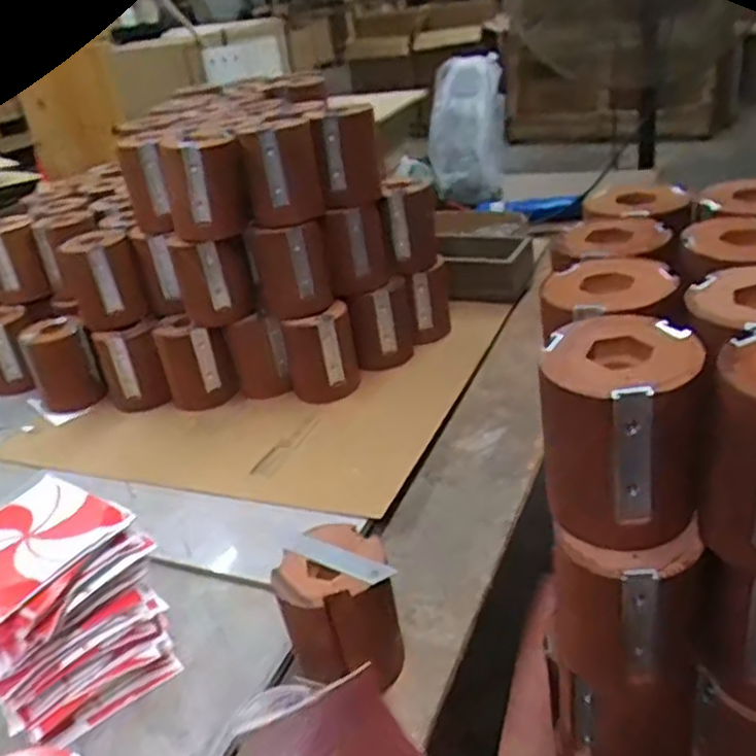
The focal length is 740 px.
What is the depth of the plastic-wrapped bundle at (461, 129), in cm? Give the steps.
Endpoints: (468, 55), (468, 205)
Actual size ~ 28.5 cm
Apparent size = 205 - 55 = 150 px
Distance from the camera = focal length * actual size / apparent size = 740 * 28.5 / 150 = 140.6 cm
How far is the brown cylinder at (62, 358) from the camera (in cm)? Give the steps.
Endpoints: (44, 319), (82, 410)
Actual size ~ 12.2 cm
Apparent size = sqrt((82 - 44)**2 + (410 - 319)**2) = 99 px
Distance from the camera = focal length * actual size / apparent size = 740 * 12.2 / 99 = 91.2 cm
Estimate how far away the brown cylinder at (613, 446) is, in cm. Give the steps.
Endpoints: (622, 314), (622, 550)
Actual size ~ 12.5 cm
Apparent size = 550 - 314 = 236 px
Distance from the camera = focal length * actual size / apparent size = 740 * 12.5 / 236 = 39.2 cm
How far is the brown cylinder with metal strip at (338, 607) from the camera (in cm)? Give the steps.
Endpoints: (344, 524), (382, 691)
Actual size ~ 12.1 cm
Apparent size = sqrt((382 - 344)**2 + (691 - 524)**2) = 171 px
Distance from the camera = focal length * actual size / apparent size = 740 * 12.1 / 171 = 52.4 cm
